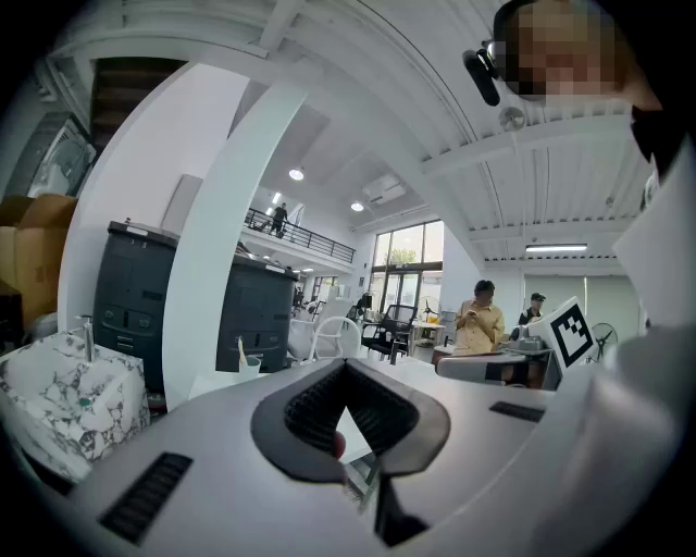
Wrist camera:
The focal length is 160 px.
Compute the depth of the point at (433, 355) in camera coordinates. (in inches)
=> That's 74.7 inches.
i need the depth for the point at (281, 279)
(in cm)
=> Roughly 101.2 centimetres.
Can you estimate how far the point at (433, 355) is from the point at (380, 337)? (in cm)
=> Around 75.5 centimetres.
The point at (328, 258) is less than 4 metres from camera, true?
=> no
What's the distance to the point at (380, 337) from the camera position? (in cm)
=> Around 210.7 centimetres.
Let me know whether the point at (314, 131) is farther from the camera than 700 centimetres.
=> no
